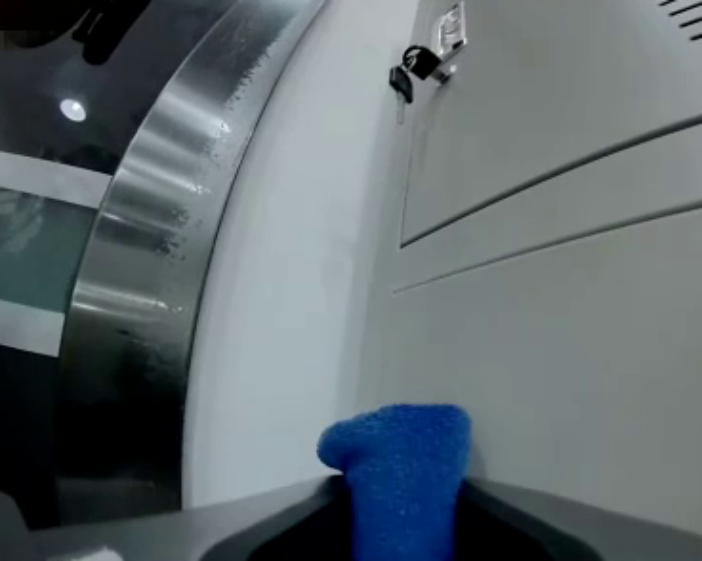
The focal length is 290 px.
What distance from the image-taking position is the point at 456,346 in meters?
0.119

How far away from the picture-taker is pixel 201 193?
0.606 ft

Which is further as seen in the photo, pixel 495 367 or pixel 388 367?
pixel 388 367

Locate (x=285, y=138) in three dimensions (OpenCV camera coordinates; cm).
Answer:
(-6.2, -13.2, 26.5)

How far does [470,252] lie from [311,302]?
0.464ft

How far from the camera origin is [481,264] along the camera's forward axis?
0.122 m

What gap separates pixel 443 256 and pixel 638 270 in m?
0.093

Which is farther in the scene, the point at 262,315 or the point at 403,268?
the point at 262,315

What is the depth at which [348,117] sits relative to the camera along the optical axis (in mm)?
303

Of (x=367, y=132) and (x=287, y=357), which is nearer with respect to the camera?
(x=287, y=357)

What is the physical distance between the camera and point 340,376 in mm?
216

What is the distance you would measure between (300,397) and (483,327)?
156mm

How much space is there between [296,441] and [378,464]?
155mm

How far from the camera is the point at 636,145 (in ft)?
0.228

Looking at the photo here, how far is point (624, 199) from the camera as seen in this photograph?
0.070 metres

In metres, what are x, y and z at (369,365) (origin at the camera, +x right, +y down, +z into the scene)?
(0.011, 0.055, 0.182)

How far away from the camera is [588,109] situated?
0.090 meters

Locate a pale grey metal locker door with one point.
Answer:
[701, 273]
